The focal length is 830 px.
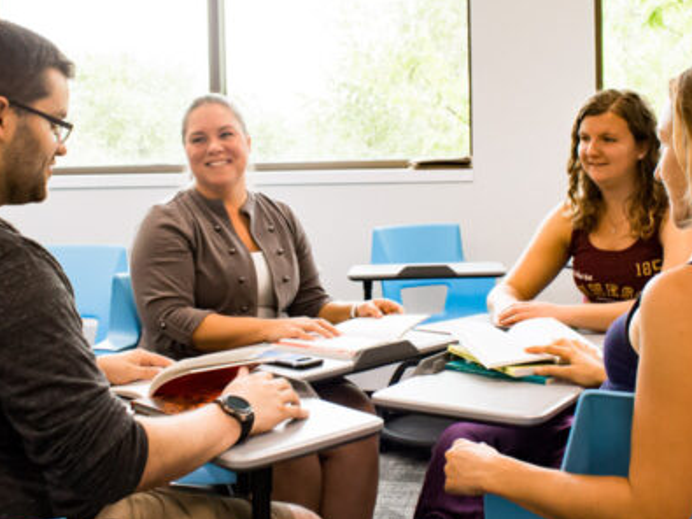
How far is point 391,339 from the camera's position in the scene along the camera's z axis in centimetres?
179

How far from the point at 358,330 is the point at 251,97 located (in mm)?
2534

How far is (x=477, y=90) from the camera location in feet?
12.5

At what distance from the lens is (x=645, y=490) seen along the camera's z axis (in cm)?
108

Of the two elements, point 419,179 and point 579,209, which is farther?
point 419,179

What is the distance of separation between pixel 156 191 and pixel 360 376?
53.7 inches

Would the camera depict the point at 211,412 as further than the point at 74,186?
No

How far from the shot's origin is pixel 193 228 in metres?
2.22

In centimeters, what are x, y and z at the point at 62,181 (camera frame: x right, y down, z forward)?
(-143, -39, 415)

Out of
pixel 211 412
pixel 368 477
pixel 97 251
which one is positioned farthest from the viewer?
pixel 97 251

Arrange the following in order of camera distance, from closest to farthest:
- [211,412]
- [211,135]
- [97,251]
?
[211,412], [211,135], [97,251]

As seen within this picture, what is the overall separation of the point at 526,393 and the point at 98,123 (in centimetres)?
350

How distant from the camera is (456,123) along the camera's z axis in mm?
4076

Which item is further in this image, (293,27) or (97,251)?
(293,27)

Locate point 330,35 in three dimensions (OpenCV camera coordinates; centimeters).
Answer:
(-8, -111, 417)

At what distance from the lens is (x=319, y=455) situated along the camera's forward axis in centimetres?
191

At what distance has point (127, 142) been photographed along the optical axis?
434 cm

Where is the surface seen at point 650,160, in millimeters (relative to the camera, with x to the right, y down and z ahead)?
(869, -281, 2401)

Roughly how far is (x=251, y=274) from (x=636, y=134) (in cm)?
116

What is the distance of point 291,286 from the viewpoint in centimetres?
240

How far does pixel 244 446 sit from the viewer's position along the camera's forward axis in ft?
3.76

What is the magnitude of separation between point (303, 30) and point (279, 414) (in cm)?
327

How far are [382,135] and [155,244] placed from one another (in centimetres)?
217
